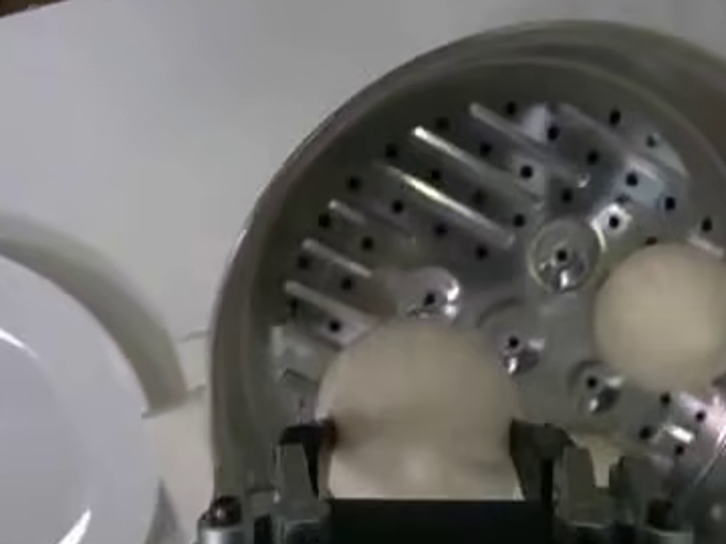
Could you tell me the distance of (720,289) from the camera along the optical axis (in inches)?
11.92

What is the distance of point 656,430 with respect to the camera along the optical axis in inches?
14.30

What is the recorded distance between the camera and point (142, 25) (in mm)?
446

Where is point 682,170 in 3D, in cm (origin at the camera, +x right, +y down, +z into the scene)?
(16.4, -5.2, 33.2)

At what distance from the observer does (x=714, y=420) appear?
36.3 cm

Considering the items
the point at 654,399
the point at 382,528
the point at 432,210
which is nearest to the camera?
the point at 382,528

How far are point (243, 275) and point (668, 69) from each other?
0.648 feet

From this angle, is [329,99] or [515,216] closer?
[515,216]

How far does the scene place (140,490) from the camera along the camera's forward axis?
474mm

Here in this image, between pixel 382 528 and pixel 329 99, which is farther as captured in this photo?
pixel 329 99

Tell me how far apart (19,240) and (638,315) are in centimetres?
40.0

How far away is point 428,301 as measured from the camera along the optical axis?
1.106 feet

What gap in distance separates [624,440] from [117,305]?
1.136 ft

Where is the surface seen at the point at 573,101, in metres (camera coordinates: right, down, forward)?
(0.104, -0.084, 0.323)

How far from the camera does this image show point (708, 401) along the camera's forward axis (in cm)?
36.2

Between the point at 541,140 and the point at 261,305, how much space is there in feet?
0.530

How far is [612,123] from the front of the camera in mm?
327

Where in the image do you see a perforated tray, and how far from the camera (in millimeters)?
(547, 170), 329 millimeters
